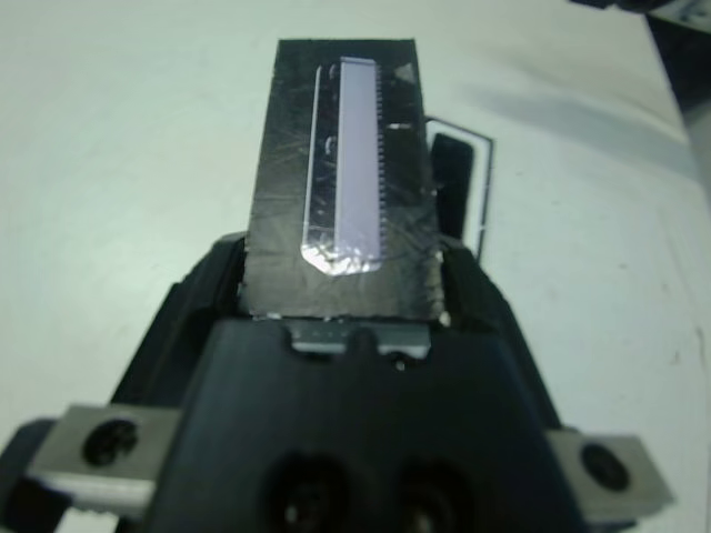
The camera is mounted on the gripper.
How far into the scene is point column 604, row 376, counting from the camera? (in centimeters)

about 17.5 cm

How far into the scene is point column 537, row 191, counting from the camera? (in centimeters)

about 23.5 cm

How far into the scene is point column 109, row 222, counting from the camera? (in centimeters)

about 16.5 cm

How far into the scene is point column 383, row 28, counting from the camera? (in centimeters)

about 30.3 cm

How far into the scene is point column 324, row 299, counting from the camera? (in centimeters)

about 8.5 cm

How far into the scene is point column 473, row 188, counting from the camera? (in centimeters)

about 19.5 cm

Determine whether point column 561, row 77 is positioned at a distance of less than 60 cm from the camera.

yep

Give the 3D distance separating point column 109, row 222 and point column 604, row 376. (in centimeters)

about 27.2 cm

